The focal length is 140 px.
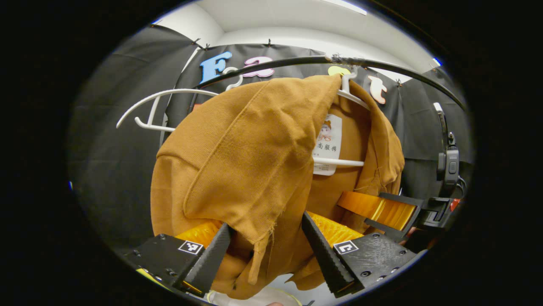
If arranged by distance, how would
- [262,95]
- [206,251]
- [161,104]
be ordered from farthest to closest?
1. [161,104]
2. [262,95]
3. [206,251]

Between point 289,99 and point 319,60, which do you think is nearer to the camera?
point 289,99

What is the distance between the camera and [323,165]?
14.2 centimetres

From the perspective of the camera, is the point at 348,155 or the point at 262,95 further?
the point at 348,155

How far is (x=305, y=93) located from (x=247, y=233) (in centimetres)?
14.0

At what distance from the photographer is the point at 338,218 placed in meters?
0.158

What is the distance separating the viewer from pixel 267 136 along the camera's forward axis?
0.317ft

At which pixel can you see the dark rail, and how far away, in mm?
[297,61], 159 mm

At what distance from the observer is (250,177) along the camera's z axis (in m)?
0.100

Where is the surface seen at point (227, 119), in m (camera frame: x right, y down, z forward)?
(-0.034, -0.033, 0.102)

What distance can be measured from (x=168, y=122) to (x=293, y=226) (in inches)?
36.83

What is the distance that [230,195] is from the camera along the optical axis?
98 millimetres

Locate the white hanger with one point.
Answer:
[339,162]

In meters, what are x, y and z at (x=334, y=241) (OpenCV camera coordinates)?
(0.048, 0.072, 0.074)

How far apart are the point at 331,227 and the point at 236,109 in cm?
13.9

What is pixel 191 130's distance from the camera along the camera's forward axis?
0.334 ft

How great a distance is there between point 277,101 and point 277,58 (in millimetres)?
861

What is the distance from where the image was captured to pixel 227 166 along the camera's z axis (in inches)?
3.79

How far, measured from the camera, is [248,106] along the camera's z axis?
0.097 meters
